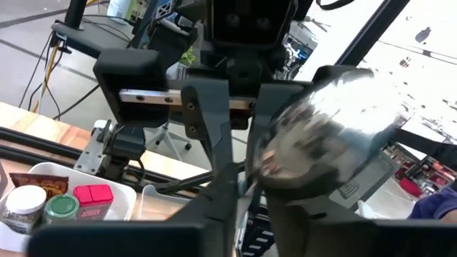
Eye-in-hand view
Question: If the left side of the image is trimmed away right up to the gripper, is the jar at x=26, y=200 removed?
Answer: yes

Question: Pushing the jar rightward: does that bring it nearer the image centre?
Answer: yes

Question: Which side of the frame, left or right, holds the packet at x=53, y=183?
Answer: left

